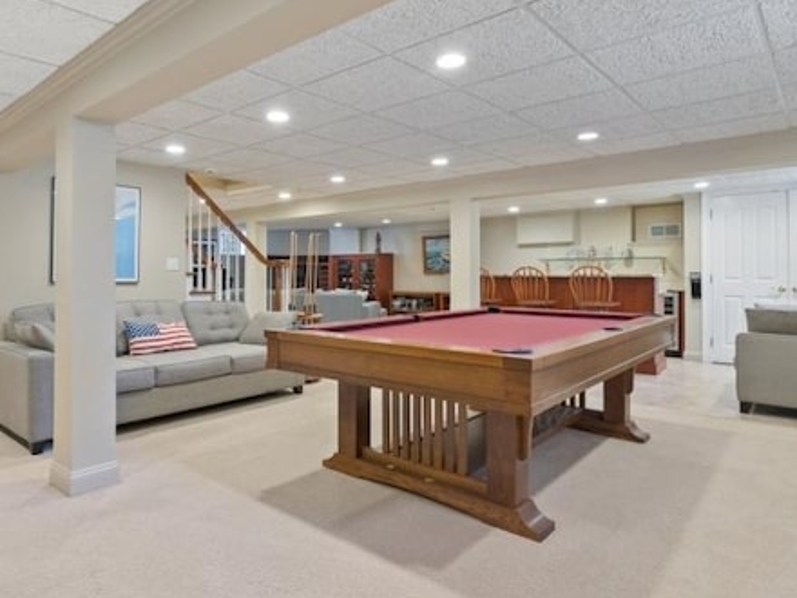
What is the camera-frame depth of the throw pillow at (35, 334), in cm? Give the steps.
Opposite edges: (12, 329), (54, 338)
Real size across the view ≈ 30.1 cm
Size in pixels = √((54 - 12)² + (338 - 329)²) = 43 px
Focal length ≈ 550 px
Distance = focal length × real size / size in pixels = 550 × 30.1 / 43 = 385.0 cm
